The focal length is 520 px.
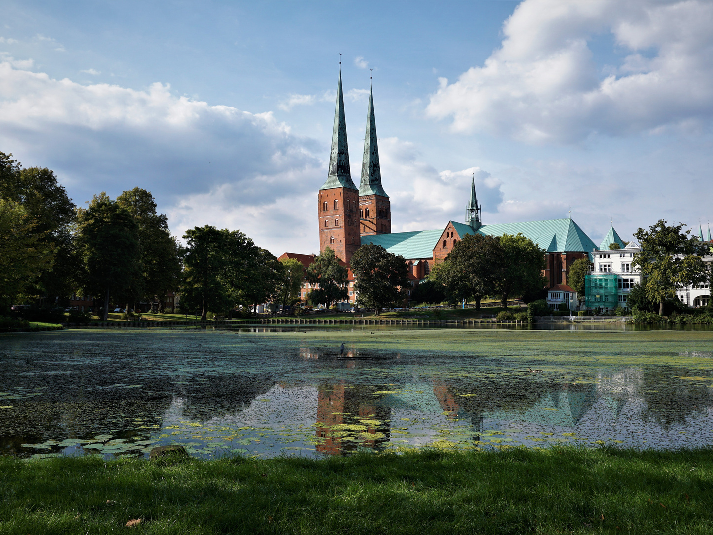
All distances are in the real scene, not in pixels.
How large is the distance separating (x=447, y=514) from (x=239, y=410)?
5.95 m

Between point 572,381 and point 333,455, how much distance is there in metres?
8.86

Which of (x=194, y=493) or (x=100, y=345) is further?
(x=100, y=345)

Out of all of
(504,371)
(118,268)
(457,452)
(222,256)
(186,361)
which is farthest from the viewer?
(222,256)

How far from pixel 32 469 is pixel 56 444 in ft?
5.76

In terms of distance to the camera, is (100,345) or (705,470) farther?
(100,345)

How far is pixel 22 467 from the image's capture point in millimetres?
5735

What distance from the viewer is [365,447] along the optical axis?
276 inches

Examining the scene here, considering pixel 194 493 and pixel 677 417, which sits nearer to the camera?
pixel 194 493

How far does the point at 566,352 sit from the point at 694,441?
15988 mm

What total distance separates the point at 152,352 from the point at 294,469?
1866cm

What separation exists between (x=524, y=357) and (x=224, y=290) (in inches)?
2085

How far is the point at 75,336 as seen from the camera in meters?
33.7

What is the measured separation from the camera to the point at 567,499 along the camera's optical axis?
187 inches

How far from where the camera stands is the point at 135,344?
27.6 meters

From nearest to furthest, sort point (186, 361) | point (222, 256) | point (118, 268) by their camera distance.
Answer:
point (186, 361) < point (118, 268) < point (222, 256)

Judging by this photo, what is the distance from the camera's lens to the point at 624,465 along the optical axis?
561 centimetres

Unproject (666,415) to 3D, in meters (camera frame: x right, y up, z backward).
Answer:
(5.38, -2.58, -9.03)

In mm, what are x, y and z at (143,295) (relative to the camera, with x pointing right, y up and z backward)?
(-25292, -3349, -62768)

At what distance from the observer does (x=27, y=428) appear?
8164 mm

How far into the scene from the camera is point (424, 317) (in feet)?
255

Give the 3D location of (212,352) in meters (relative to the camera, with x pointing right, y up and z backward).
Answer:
(-6.18, -3.66, -22.63)

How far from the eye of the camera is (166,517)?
14.4 feet
